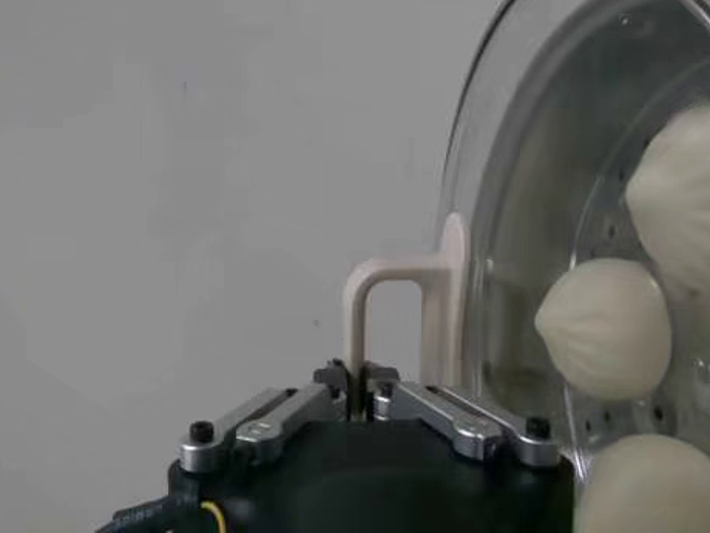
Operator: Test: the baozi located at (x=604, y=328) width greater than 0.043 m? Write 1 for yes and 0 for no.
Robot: 1
